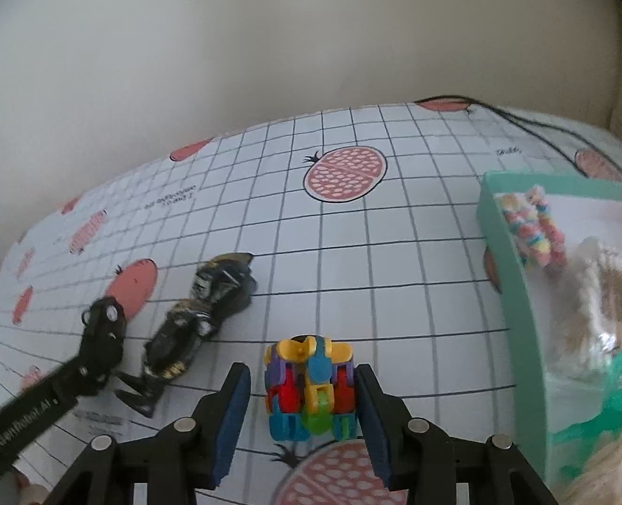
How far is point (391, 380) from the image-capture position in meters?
0.119

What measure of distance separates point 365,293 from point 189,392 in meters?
0.112

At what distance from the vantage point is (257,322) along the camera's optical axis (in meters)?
0.154

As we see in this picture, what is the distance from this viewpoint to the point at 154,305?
182 mm

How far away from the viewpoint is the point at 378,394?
0.282ft

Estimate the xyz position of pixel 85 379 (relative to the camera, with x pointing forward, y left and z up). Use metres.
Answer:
(0.116, 0.129, -0.067)

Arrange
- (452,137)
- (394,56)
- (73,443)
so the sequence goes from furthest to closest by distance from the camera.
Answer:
(394,56) > (452,137) > (73,443)

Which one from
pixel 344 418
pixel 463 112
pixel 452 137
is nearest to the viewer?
pixel 344 418

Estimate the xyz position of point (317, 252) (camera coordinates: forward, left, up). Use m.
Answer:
(0.174, -0.004, 0.000)

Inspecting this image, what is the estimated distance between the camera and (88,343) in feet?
0.426

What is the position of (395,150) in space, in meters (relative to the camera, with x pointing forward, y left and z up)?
(0.219, -0.068, 0.084)

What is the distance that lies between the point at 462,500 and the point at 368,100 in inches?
16.05

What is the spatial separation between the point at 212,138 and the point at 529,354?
13.93 inches

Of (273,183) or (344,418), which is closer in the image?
(344,418)

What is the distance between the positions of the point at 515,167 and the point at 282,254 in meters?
0.195

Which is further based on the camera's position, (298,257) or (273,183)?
(273,183)

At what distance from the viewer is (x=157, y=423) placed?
12.8 cm

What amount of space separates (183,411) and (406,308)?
0.132 metres

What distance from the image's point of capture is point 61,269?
0.263 meters

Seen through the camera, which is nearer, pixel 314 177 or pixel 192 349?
pixel 192 349

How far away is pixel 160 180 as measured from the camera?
29.4cm

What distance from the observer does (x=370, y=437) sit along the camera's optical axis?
0.080 metres

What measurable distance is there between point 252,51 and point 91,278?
318mm
